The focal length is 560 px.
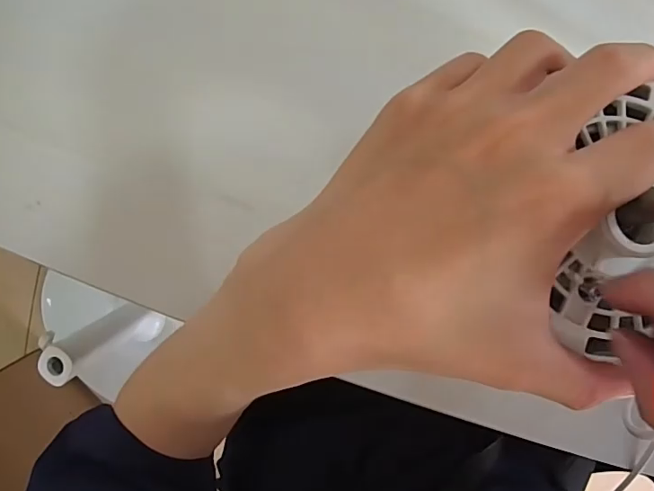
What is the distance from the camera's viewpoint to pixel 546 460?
0.51 metres

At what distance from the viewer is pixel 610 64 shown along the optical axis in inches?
6.40

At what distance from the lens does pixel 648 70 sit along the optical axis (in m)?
0.17

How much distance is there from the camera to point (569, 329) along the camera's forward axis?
188 mm

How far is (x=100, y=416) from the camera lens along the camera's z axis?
329mm

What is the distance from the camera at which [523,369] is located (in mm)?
170

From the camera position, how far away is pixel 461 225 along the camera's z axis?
0.16 metres

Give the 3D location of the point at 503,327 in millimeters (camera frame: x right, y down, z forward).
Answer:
(55, 25, 166)

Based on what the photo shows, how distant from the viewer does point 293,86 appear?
0.31 meters

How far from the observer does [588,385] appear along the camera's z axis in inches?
6.95

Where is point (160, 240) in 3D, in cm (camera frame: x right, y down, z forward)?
(-9.9, -0.5, 32.0)

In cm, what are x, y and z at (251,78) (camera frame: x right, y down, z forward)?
(-4.5, -9.8, 31.2)
